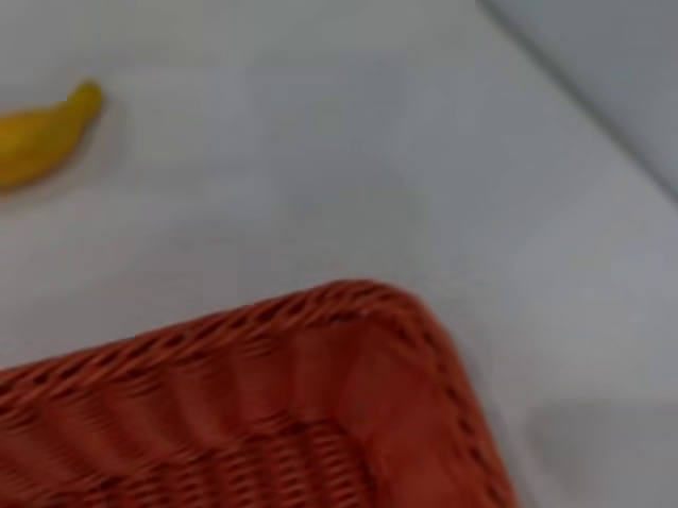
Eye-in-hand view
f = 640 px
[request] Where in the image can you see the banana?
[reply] column 41, row 137
